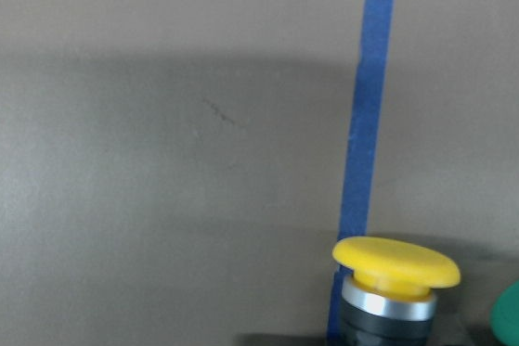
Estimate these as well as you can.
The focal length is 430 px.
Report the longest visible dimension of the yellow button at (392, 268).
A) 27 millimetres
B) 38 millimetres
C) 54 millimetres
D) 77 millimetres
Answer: B
